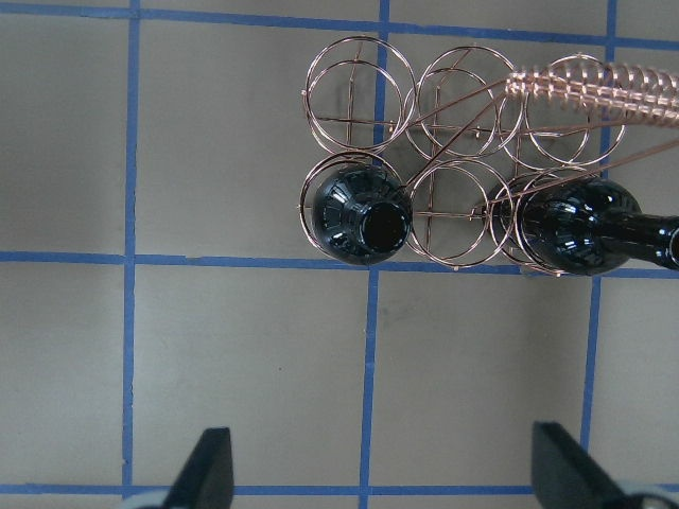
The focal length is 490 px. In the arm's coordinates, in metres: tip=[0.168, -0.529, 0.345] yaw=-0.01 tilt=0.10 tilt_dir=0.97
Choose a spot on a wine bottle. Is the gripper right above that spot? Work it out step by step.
Wine bottle: pixel (362, 211)
Where the gripper would land: (336, 308)
Gap right in the picture ≈ 0.004 m
Gap up in the picture ≈ 0.079 m
Picture right, in the arm's axes = (cos(yaw), sin(yaw)) = (cos(-0.01), sin(-0.01)) = (1.000, -0.010)
Picture up, in the arm's axes = (-sin(yaw), cos(yaw)) = (0.010, 1.000)
Move = gap right × picture right + gap up × picture up = 0.004 × (1.000, -0.010) + 0.079 × (0.010, 1.000) = (0.005, 0.079) m
New position = tip + move = (0.168, -0.529) + (0.005, 0.079) = (0.173, -0.450) m
Length of the move = √(0.005² + 0.079²) = 0.079 m
Lined up (within 0.02 m)? 0.079 ≥ 0.02, so no
